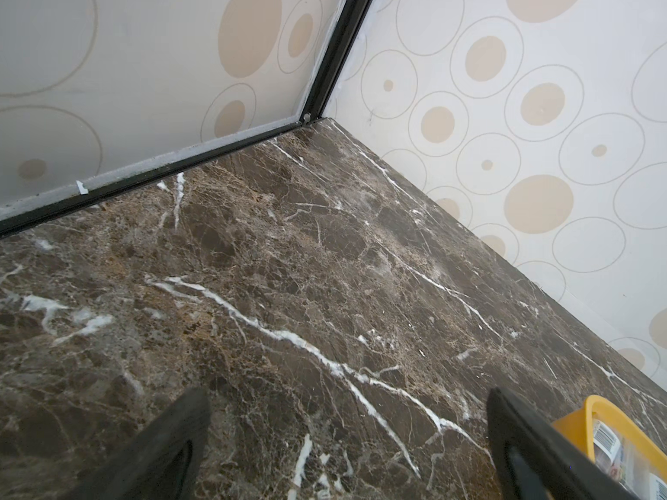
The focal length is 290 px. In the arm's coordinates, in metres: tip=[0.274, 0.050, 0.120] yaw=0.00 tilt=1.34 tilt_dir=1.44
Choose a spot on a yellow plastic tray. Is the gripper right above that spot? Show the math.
Yellow plastic tray: pixel (612, 414)
Going straight down, the gripper lands at: (244, 478)
Gap right in the image ≈ 0.301 m
Gap up in the image ≈ 0.057 m
Image right, in the arm's axes = (cos(yaw), sin(yaw)) = (cos(0.00), sin(0.00)) = (1.000, 0.000)
Image up, in the arm's axes = (-sin(yaw), cos(yaw)) = (0.000, 1.000)
Move = gap right × image right + gap up × image up = 0.301 × (1.000, 0.000) + 0.057 × (0.000, 1.000) = (0.301, 0.057) m
Goal = tip + move = (0.274, 0.050) + (0.301, 0.057) = (0.575, 0.107) m
Distance to move = √(0.301² + 0.057²) = 0.306 m
Lined up (within 0.02 m)? 0.306 ≥ 0.02, so no
